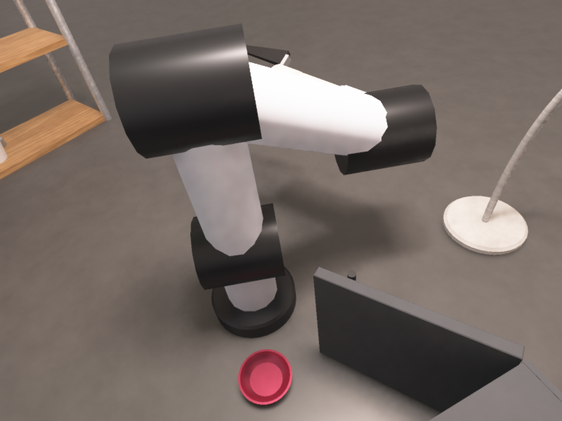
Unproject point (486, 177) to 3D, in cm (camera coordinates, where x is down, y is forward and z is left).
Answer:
(-6.9, 79.6, -43.3)

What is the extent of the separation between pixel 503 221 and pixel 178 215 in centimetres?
64.1

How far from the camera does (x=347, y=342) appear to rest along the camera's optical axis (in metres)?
0.50

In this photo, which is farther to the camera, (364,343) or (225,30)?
(364,343)

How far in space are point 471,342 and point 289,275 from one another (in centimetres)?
32.0

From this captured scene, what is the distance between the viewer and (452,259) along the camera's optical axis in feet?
2.17

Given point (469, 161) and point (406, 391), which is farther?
point (469, 161)

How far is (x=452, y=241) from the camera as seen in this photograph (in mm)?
688

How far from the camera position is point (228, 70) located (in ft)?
1.02

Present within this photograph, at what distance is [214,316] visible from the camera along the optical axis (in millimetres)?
633

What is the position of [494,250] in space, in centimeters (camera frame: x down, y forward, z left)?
(6.9, 64.7, -36.5)

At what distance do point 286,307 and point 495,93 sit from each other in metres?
0.86

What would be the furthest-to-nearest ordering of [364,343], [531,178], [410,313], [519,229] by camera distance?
[531,178] > [519,229] > [364,343] > [410,313]

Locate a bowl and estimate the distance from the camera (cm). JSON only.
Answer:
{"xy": [265, 377], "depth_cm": 54.8}

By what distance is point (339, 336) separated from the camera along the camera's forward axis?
49.7cm

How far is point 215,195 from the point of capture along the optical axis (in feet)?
1.34

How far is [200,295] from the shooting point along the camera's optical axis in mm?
665

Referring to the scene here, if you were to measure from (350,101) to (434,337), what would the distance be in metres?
0.27
